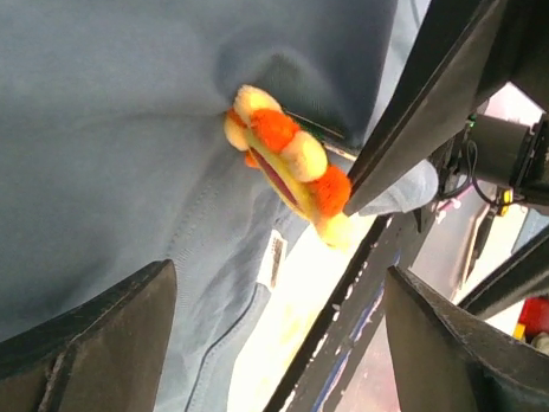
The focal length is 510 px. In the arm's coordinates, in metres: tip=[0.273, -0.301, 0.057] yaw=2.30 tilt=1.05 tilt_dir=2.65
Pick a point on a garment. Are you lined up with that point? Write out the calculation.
Garment: at (34, 38)
Spot straight below the gripper: (166, 225)
Error right in the picture ~ -0.031 m
Error up in the picture ~ 0.068 m
Picture right, in the arm's axes = (cos(yaw), sin(yaw)) = (cos(2.30), sin(2.30)) = (-0.666, 0.746)
Picture up, in the arm's axes = (-sin(yaw), cos(yaw)) = (-0.746, -0.666)
Move = error right * picture right + error up * picture up = -0.031 * (-0.666, 0.746) + 0.068 * (-0.746, -0.666) = (-0.030, -0.068) m
Target = tip + move = (0.273, -0.301) + (-0.030, -0.068) = (0.243, -0.369) m
Length of the move = sqrt((-0.030)**2 + (-0.068)**2) = 0.074 m
Lined up (within 0.02 m)? 0.074 >= 0.02, so no
